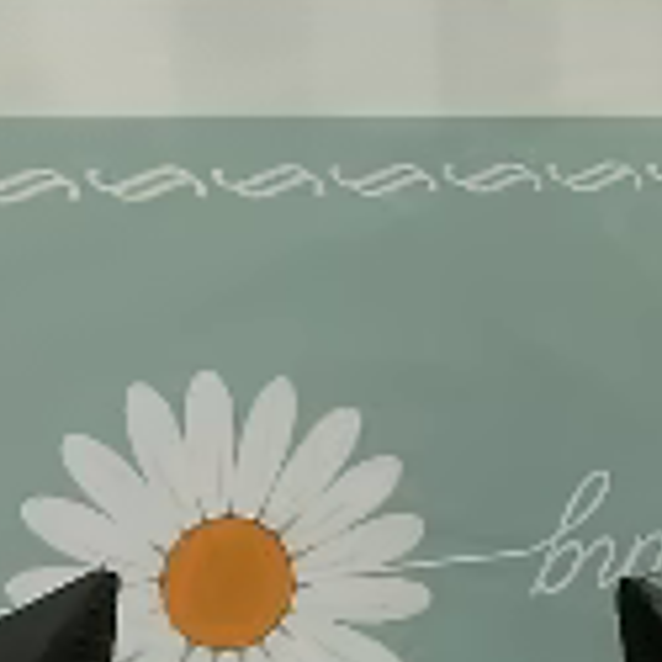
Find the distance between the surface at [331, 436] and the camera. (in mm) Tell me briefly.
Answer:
Depth: 368 millimeters.
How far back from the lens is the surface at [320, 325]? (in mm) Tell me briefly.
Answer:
Approximately 369 millimeters.
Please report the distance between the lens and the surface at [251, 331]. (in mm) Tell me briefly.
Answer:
Maybe 363 millimeters.
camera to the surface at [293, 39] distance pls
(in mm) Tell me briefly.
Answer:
Looks like 373 millimeters.
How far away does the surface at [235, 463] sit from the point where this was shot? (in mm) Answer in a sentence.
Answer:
The depth is 359 millimeters.
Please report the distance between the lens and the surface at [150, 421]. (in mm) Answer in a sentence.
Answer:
I'd say 353 millimeters.
